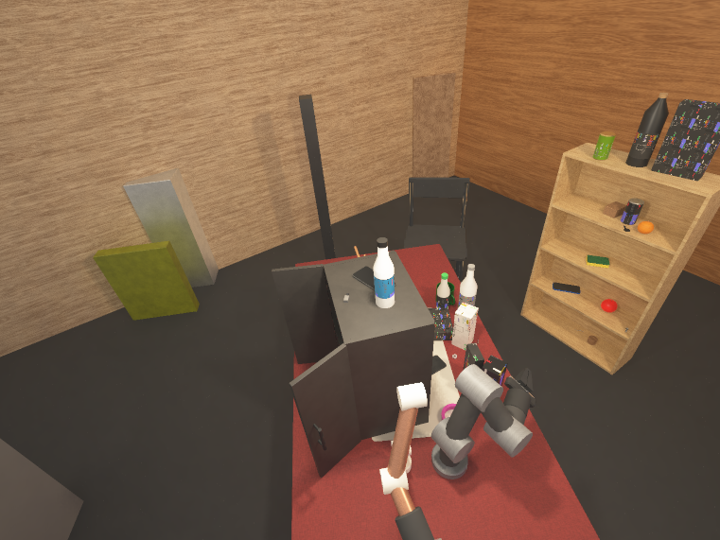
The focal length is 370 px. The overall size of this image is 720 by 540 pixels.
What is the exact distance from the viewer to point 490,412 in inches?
42.39

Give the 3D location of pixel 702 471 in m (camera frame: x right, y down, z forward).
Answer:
(1.647, 0.974, 1.798)

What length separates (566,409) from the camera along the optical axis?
2.096 metres

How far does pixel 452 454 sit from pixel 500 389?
265 millimetres

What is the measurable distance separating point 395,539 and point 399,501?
0.421m

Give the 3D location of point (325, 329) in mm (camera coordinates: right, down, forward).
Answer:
(-142, 252, 1546)

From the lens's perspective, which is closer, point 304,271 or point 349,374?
point 349,374

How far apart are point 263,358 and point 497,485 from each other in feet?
5.725

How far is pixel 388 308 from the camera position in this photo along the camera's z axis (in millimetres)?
1145

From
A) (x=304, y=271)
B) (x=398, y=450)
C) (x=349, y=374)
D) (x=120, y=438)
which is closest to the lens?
(x=398, y=450)

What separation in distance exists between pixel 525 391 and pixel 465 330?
415 millimetres

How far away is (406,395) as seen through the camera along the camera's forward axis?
81.5 centimetres

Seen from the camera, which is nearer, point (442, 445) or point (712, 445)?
point (442, 445)

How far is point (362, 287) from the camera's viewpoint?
123.7 cm

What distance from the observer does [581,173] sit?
7.048 feet

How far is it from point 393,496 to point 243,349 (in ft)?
6.616

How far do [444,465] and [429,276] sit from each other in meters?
1.054

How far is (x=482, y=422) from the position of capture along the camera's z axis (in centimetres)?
139.3

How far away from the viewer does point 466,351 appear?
1.476 metres

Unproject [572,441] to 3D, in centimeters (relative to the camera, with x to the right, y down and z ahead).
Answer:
(111.7, 90.4, 195.6)

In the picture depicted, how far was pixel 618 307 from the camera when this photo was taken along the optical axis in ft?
7.430

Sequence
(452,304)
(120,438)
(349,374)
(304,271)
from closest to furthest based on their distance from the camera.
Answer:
(349,374)
(304,271)
(452,304)
(120,438)
